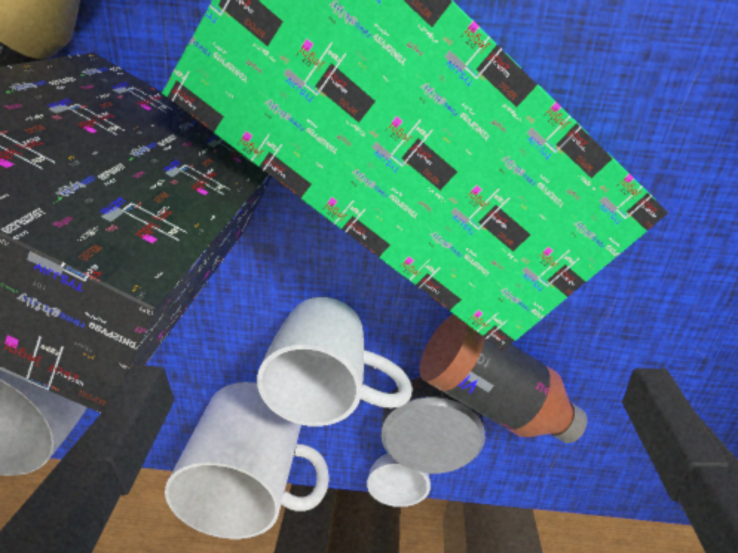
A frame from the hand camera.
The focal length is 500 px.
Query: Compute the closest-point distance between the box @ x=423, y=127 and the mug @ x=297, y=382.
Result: 7.1 cm.
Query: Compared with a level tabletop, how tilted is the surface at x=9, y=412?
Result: 85°.
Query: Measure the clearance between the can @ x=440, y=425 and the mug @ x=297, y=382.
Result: 1.5 cm.
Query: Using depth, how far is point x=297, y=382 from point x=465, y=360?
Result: 13.2 cm.
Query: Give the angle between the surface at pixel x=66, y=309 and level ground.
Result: 0°.
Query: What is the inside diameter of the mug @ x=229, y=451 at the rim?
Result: 8.1 cm.
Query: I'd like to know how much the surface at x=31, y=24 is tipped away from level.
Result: 48°.
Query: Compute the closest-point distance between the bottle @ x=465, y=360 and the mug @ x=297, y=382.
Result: 1.1 cm.
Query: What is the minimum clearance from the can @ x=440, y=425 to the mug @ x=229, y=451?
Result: 5.4 cm.
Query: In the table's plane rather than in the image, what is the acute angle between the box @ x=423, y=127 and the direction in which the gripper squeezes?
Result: 40°.
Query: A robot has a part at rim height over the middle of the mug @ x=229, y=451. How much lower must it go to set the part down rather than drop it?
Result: 8.5 cm.
